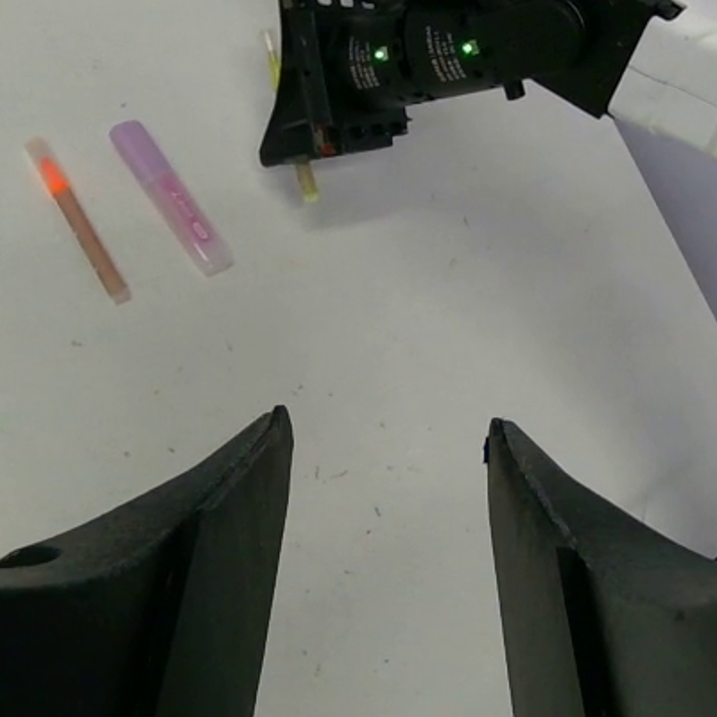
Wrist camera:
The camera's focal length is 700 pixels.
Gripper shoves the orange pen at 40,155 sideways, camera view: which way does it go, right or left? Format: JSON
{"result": "left"}
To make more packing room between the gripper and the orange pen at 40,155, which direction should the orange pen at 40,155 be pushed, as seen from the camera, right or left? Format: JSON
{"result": "left"}
